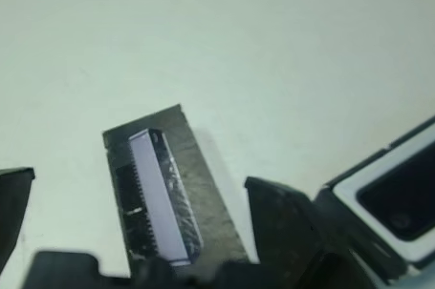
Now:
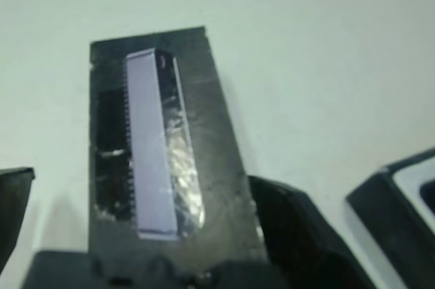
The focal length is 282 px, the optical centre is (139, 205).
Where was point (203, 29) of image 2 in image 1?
[179, 106]
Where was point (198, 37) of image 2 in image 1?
[177, 114]
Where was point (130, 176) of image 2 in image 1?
[149, 225]
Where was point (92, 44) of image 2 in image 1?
[103, 134]
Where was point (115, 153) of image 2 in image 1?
[135, 210]
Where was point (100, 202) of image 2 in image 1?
[133, 247]
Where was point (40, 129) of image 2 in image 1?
[77, 200]
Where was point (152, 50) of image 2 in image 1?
[146, 130]
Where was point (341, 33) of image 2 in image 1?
[289, 76]
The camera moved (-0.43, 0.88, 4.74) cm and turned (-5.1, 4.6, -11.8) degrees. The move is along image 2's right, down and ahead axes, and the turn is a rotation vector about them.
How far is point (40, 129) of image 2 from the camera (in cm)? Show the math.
Match in image 1: (77, 200)
Lens distortion: small
Corrected for the turn = (77, 200) rotated by (5.1, -4.6, 11.8) degrees = (57, 159)
Parallax in y = 159 - 129 = 30 px
Pixels from centre = 159 - 205 = -46 px
Depth = (focal length * move down - pixels from centre * move ahead) / parallax = (282 * 0.88 - (-46) * 4.74) / 30 = (248.16 - (-218.04)) / 30 = 466.2 / 30 = 15.5 cm
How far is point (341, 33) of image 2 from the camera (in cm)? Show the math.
Match in image 1: (289, 76)
Lens distortion: small
Corrected for the turn = (289, 76) rotated by (5.1, -4.6, 11.8) degrees = (292, 83)
Parallax in y = 83 - 33 = 50 px
Pixels from centre = 83 - 205 = -122 px
Depth = (focal length * move down - pixels from centre * move ahead) / parallax = (282 * 0.88 - (-122) * 4.74) / 50 = (248.16 - (-578.28)) / 50 = 826.44 / 50 = 16.5 cm
